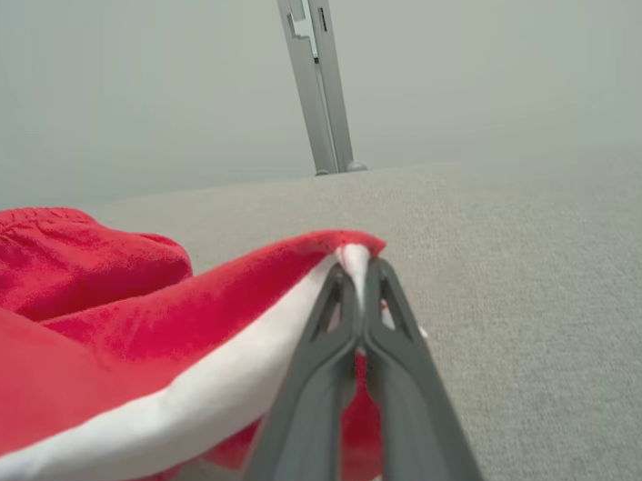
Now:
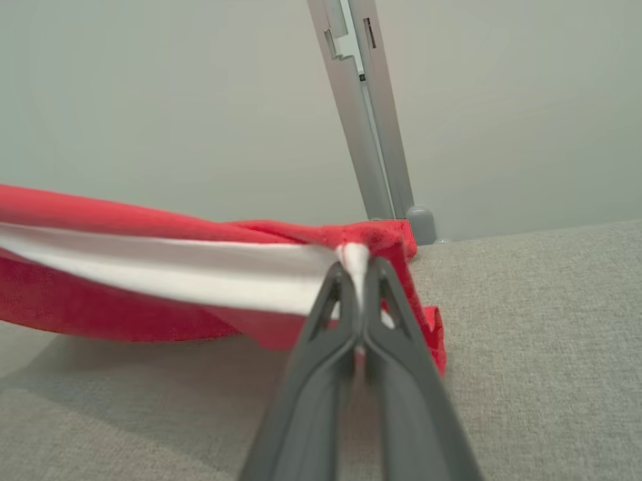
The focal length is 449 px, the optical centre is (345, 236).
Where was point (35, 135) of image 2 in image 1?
[25, 90]
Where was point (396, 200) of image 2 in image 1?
[339, 157]
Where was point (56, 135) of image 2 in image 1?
[47, 91]
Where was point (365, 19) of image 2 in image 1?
[319, 8]
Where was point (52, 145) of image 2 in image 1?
[41, 99]
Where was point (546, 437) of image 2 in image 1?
[415, 236]
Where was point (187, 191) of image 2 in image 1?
[164, 144]
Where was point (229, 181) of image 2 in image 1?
[202, 137]
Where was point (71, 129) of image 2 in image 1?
[61, 86]
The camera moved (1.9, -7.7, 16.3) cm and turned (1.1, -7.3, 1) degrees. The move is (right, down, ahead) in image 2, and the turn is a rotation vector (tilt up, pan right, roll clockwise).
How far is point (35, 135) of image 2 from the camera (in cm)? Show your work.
Match in image 1: (25, 90)
Lens distortion: small
With the camera's turn undone = (25, 90) rotated by (-1.1, 7.3, -1) degrees = (104, 115)
Shift in x = 104 − 35 = 69 px
Pixels from centre = 104 − 345 = -241 px
Depth = (focal length × move right − pixels from centre × move ahead) / shift = (449 × 1.9 − (-241) × 16.3) / 69 = (853.1 − (-3928.3)) / 69 = 4781.4 / 69 = 69.3 cm
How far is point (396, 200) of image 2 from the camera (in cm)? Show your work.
Match in image 1: (339, 157)
Lens distortion: small
With the camera's turn undone = (339, 157) rotated by (-1.1, 7.3, -1) degrees = (395, 165)
Shift in y = 165 − 200 = -35 px
Pixels from centre = 165 − 236 = -71 px
Depth = (focal length × move down − pixels from centre × move ahead) / shift = (449 × (-7.7) − (-71) × 16.3) / (-35) = (-3457.3 − (-1157.3)) / (-35) = -2300 / (-35) = 65.7 cm
